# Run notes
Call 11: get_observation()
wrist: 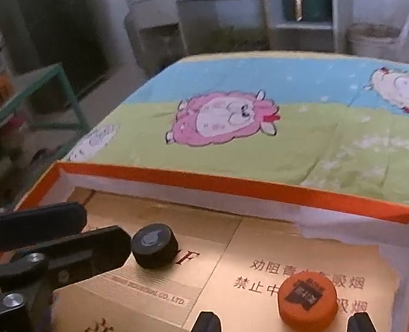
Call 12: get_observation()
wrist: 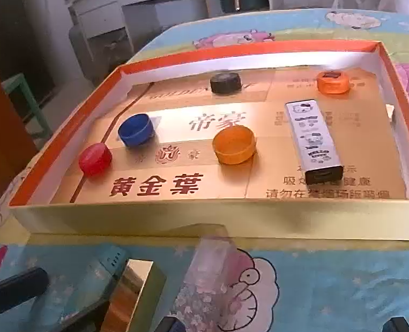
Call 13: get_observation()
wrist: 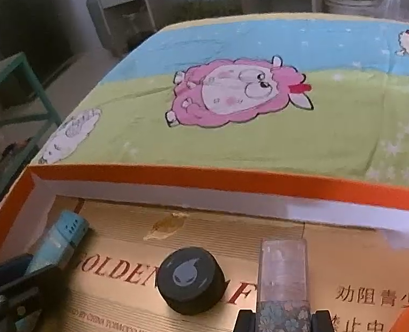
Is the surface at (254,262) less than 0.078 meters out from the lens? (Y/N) N
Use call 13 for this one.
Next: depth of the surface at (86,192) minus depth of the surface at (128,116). -0.073 meters
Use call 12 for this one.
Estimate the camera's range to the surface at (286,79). 0.316 meters
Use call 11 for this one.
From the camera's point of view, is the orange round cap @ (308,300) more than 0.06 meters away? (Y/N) Y
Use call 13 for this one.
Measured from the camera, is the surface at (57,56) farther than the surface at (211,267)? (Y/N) Y
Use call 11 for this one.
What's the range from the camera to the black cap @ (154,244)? 0.200 meters
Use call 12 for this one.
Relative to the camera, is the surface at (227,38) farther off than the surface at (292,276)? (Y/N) Y
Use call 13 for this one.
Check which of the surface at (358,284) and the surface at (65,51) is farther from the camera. the surface at (65,51)
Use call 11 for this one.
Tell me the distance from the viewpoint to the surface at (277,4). 1.462 meters
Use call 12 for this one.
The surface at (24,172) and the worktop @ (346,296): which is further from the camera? the surface at (24,172)
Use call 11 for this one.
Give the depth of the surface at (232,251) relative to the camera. 0.193 meters
